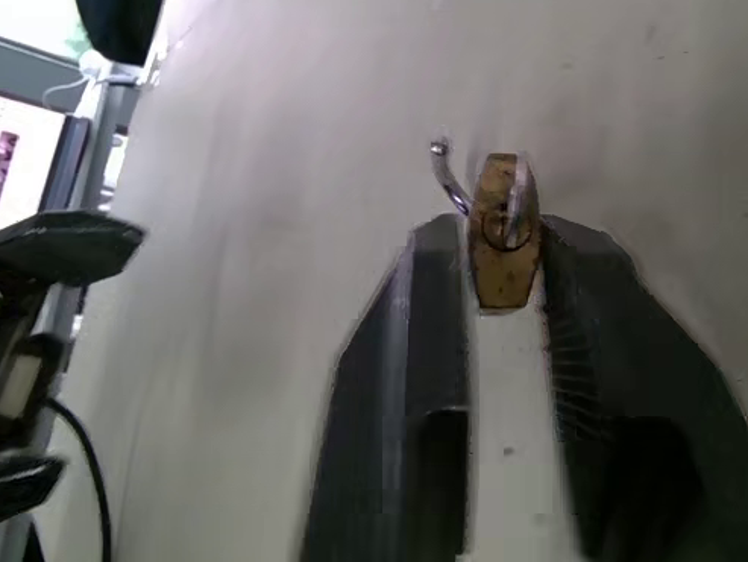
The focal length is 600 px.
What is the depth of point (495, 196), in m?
0.095
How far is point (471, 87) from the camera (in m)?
0.164
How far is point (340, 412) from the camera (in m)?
0.065
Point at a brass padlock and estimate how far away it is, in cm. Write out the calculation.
Position in the image: (501, 266)
Opposite edges: (468, 227), (538, 203)
Size in the image = sqrt((538 - 468)**2 + (227 - 203)**2) = 74 px
Actual size ~ 1.2 cm
Depth = focal length * actual size / size in the image = 600 * 1.2 / 74 = 9.7 cm
